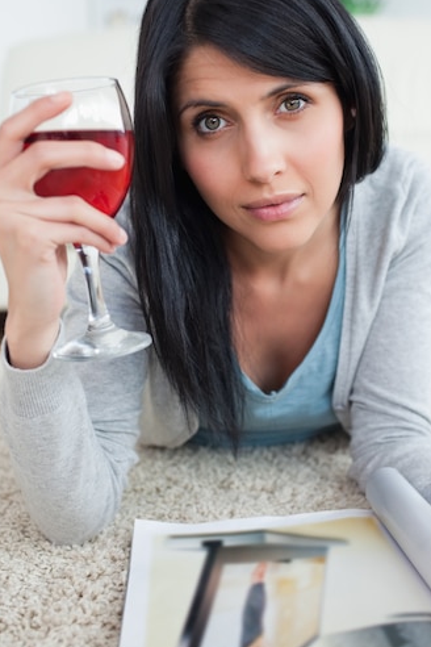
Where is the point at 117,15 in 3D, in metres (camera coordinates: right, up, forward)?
(-0.63, 1.99, 4.96)

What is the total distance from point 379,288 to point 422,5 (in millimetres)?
4126

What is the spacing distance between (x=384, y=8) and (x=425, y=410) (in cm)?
416

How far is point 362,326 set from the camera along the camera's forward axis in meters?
1.16

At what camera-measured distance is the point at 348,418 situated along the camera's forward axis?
1.27m

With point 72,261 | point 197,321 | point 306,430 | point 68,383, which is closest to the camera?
point 68,383

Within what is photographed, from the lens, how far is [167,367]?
43.7 inches

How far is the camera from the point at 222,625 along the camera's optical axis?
0.70 metres

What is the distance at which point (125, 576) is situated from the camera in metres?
0.92

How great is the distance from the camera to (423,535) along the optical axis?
0.79m

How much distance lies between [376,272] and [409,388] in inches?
7.1

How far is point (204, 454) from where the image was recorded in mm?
1387

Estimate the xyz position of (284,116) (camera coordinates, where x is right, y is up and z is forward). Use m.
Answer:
(0.08, 0.25, 0.93)

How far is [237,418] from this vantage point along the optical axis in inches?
47.2

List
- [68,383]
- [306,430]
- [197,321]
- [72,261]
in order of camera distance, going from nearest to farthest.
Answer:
[68,383] < [197,321] < [306,430] < [72,261]

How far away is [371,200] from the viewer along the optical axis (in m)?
1.21

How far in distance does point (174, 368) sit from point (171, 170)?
283mm

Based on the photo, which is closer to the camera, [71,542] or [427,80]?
[71,542]

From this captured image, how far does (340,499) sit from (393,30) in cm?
248

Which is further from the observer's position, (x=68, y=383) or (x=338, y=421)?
(x=338, y=421)

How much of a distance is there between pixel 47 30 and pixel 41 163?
4859mm

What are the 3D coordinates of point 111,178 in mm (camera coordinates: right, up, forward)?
(-95, 132, 698)

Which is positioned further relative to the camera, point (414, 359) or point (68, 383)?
point (414, 359)
